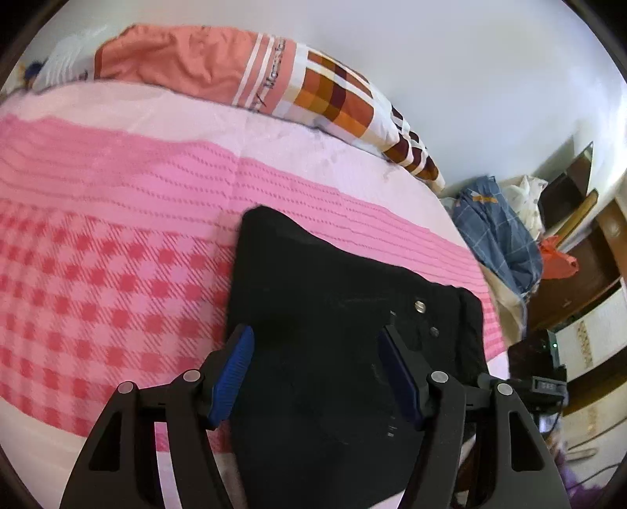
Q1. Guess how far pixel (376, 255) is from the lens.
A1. about 12.2 in

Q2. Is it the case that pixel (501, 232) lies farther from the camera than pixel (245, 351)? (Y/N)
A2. Y

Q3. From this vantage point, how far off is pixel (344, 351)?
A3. about 7.1 in

